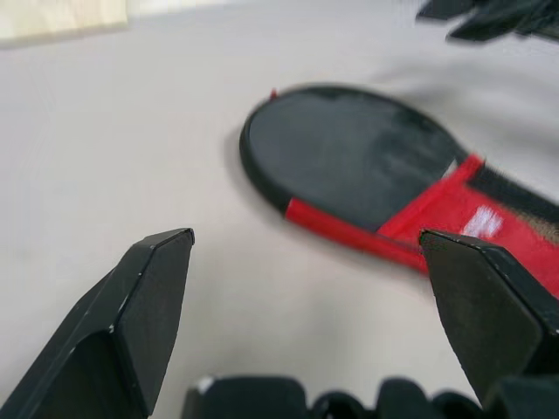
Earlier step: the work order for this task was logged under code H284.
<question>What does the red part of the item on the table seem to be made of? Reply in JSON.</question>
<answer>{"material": "fabric"}</answer>
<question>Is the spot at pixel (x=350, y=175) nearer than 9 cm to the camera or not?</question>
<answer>No.</answer>
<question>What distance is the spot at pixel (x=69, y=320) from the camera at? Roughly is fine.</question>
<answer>About 6 cm.</answer>
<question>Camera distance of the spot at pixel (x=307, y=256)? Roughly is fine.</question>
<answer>About 18 cm.</answer>
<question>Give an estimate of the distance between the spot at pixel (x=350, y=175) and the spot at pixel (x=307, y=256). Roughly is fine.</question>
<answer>About 7 cm.</answer>
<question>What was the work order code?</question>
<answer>H284</answer>
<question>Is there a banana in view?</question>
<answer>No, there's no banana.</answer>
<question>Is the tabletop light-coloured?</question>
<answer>Yes, it's whitish.</answer>
